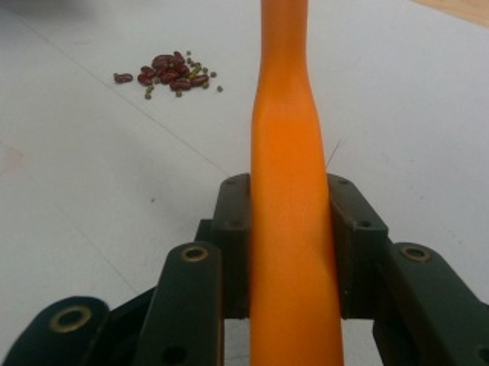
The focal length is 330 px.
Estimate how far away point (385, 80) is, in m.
0.285
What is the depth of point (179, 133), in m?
0.252
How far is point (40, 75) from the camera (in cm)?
29.1
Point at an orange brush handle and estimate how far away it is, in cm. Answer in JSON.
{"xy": [294, 292], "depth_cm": 7.8}
